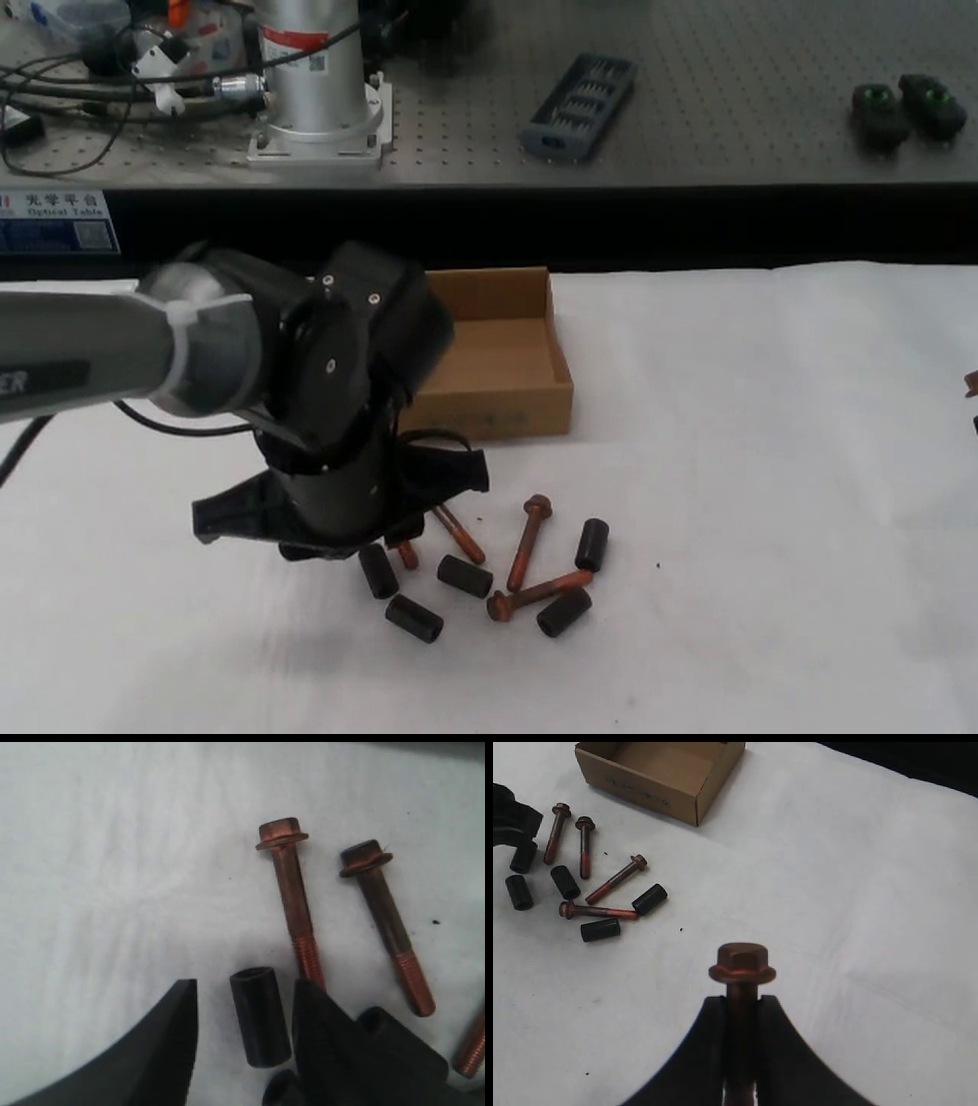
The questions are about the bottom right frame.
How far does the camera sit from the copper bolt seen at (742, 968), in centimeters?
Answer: 10.0 cm or so.
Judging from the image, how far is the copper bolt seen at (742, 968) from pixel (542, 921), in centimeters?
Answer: I'd say 33.7 cm.
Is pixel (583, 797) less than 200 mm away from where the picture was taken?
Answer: No.
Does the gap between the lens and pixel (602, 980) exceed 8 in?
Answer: Yes.
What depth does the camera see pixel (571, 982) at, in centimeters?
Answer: Approximately 35.1 cm.
